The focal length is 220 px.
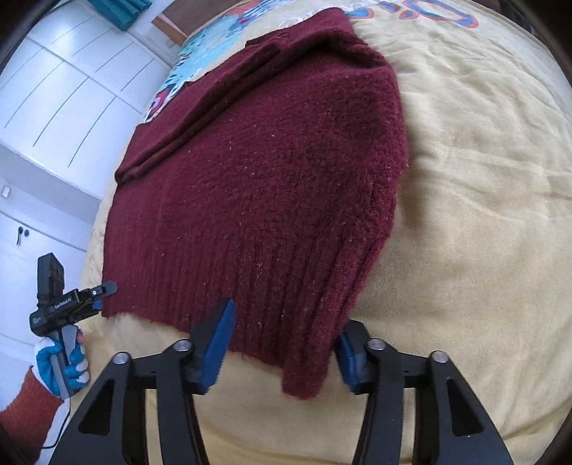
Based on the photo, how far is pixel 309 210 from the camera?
11.3 centimetres

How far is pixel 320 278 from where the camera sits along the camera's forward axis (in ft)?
0.310

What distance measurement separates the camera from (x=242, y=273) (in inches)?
5.08

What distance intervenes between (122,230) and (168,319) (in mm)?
205

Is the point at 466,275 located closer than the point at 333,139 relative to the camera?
Yes

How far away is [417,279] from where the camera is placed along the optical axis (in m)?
0.088

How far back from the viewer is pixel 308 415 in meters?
0.092

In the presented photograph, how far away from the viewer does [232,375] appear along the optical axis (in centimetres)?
12.2

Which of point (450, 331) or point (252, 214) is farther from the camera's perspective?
point (252, 214)

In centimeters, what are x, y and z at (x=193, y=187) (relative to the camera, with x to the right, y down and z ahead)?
(-8.0, -5.1, 18.4)

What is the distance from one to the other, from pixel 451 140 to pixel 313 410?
0.171 m

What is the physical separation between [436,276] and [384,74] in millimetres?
122

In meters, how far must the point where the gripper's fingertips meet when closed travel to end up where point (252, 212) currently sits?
0.060

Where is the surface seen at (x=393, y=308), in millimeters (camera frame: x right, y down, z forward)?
(52, 30, 91)

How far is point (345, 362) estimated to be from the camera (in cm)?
7.4

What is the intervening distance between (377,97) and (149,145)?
33.7 centimetres

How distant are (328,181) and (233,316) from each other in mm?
85

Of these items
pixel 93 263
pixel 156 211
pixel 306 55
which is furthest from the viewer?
pixel 93 263

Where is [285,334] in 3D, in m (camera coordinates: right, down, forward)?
(0.002, 0.046, 0.107)

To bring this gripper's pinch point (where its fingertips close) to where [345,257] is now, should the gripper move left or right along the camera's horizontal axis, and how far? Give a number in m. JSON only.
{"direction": "right", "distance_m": 0.025}

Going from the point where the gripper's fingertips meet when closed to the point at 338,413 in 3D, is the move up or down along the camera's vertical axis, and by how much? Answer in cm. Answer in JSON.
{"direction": "down", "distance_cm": 5.0}

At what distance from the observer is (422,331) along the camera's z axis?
0.080 meters

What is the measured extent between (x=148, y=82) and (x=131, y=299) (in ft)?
6.138

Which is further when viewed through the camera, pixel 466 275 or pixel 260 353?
pixel 260 353

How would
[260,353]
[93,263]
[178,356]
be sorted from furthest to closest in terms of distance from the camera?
1. [93,263]
2. [260,353]
3. [178,356]

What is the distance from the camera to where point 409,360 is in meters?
0.067

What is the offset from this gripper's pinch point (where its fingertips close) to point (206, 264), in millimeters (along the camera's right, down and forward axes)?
(-54, -22, 18)
